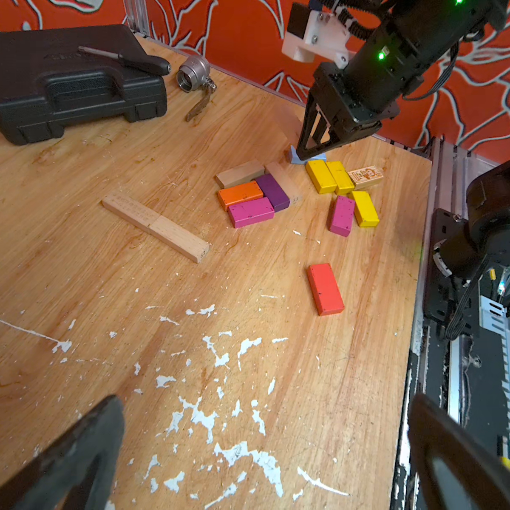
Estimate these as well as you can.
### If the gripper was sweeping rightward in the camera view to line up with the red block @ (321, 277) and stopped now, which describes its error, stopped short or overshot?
stopped short

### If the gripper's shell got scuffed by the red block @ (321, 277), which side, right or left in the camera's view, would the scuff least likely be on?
left

